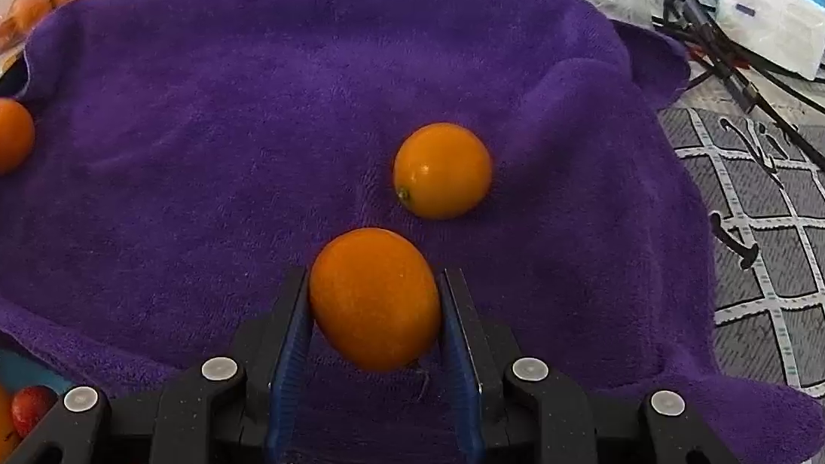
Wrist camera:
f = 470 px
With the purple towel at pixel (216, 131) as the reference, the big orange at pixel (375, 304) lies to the right in the picture.
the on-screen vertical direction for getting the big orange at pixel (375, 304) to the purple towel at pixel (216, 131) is up
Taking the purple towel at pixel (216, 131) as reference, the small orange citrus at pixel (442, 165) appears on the right side in the photo.
